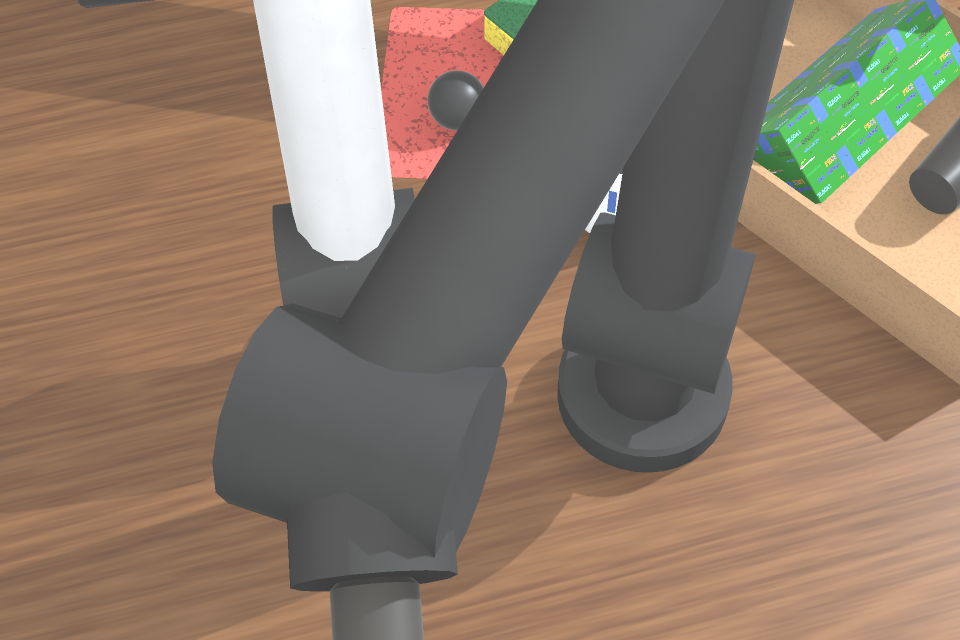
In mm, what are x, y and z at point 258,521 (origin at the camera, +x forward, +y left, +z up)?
(1070, 168, -153)

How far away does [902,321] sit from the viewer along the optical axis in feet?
3.689

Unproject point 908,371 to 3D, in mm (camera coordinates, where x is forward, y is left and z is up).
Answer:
(1129, -343, -41)

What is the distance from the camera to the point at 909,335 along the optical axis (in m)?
1.130

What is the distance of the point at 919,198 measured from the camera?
47.01 inches

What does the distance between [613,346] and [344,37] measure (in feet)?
0.918

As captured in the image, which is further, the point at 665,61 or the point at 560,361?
the point at 560,361

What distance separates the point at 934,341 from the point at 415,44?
54.1 cm

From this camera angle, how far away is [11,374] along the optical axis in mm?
1141

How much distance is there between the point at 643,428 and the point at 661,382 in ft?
0.203

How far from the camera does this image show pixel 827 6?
1.331 meters

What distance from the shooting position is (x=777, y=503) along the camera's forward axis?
1.071m

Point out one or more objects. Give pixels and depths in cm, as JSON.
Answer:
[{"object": "ball", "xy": [453, 97], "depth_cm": 122.2}]

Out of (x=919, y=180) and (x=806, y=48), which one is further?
(x=806, y=48)

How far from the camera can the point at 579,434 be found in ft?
3.549

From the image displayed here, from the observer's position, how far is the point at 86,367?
1143mm

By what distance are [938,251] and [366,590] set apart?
717 mm
